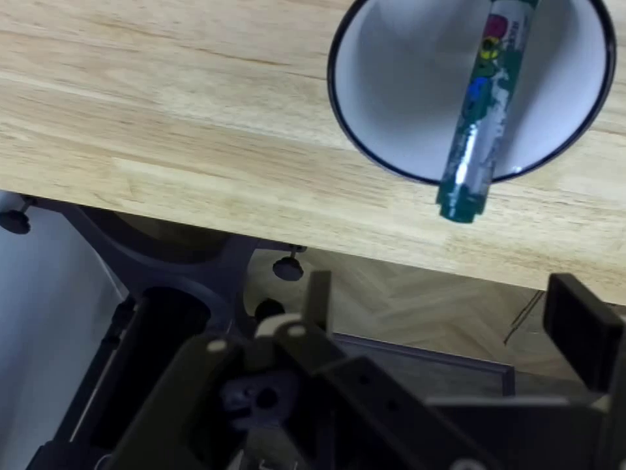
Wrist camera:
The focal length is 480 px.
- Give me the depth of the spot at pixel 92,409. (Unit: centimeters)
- The spot at pixel 92,409 is at a depth of 132.9 centimeters.
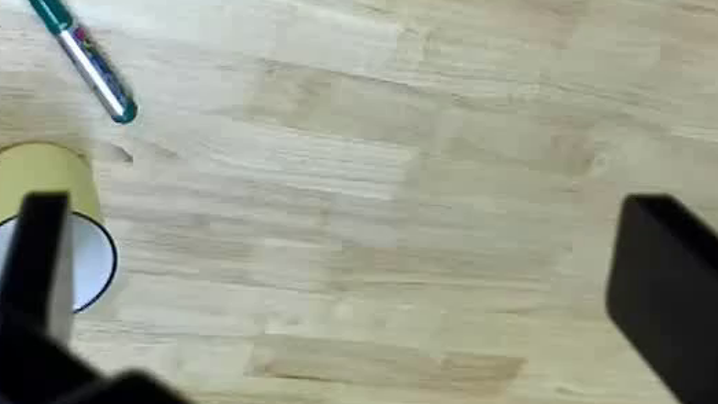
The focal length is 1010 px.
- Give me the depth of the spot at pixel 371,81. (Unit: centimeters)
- The spot at pixel 371,81 is at a depth of 73.6 centimeters.
